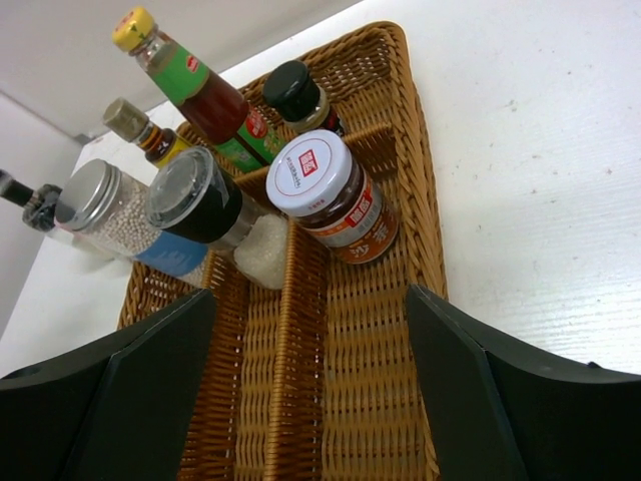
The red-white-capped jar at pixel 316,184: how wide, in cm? Looks like 5.6cm.
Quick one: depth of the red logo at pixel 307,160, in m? 0.258m or so.
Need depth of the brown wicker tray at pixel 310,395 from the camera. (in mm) It's roughly 276mm from the lens.
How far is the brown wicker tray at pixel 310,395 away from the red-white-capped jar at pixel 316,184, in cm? ~14.6cm
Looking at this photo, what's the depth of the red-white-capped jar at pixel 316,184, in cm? The red-white-capped jar at pixel 316,184 sits about 24.4cm away.
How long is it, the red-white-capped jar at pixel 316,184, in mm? Probably 106mm.
